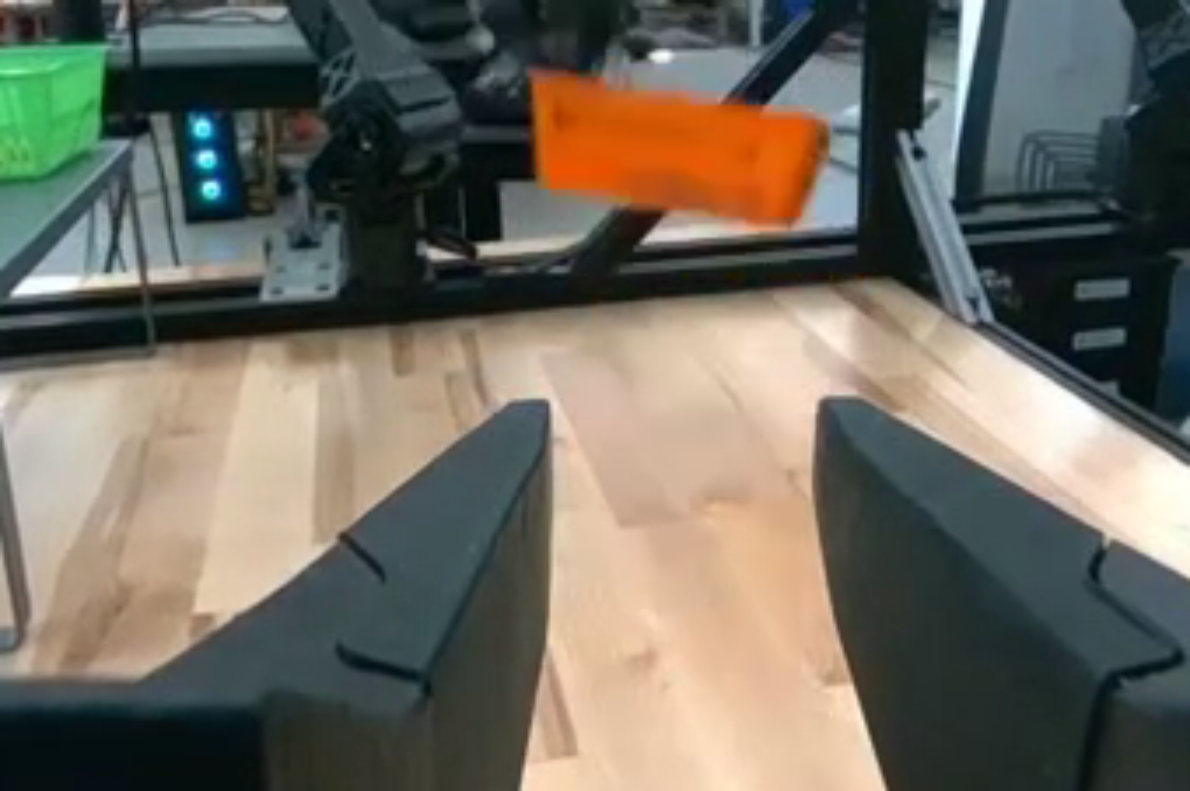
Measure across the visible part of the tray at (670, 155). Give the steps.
Physical size ≈ 5.9 cm
Edge pixels: (665, 211), (684, 94)
Size in the image = √((684 − 665)² + (211 − 94)²) = 119 px
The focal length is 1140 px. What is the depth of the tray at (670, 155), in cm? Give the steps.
Depth = focal length × physical size / size in the image = 1140 × 5.9 / 119 = 56.5 cm
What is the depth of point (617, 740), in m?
0.358
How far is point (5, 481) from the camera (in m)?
0.405
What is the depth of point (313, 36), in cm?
69.5
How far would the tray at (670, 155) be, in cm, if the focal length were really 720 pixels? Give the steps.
Depth = focal length × physical size / size in the image = 720 × 5.9 / 119 = 35.7 cm
